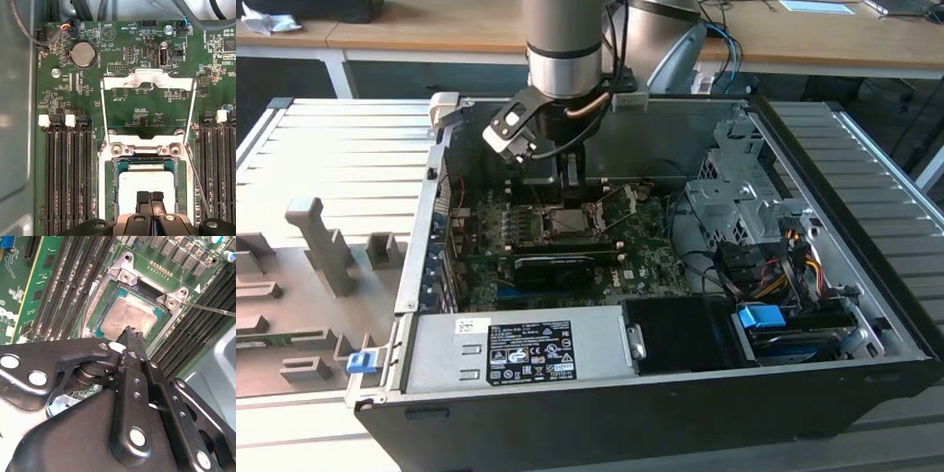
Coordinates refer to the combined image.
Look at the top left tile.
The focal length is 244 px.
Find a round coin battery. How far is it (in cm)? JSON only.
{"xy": [84, 54], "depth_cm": 19.8}
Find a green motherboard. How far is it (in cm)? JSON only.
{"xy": [150, 99], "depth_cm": 20.1}
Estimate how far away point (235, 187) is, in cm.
19.1
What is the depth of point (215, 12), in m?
0.21
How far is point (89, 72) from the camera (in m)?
0.20
